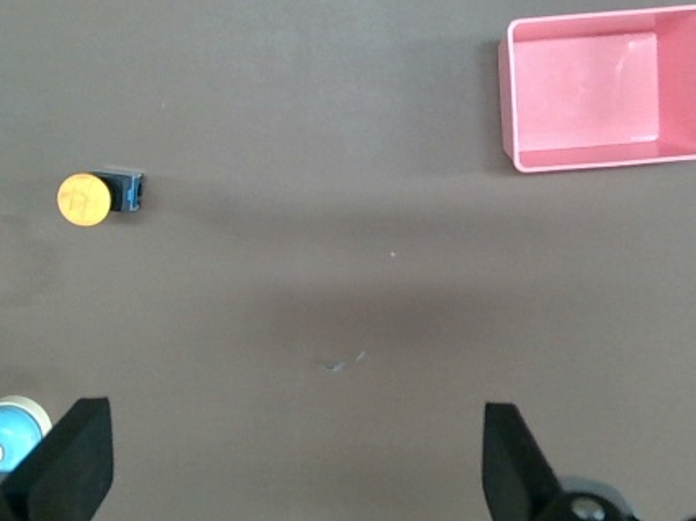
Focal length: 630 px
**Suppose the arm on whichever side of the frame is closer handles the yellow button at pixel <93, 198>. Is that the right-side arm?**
no

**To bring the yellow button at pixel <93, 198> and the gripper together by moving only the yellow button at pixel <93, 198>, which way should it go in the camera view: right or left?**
right

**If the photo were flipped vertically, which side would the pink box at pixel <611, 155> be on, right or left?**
right

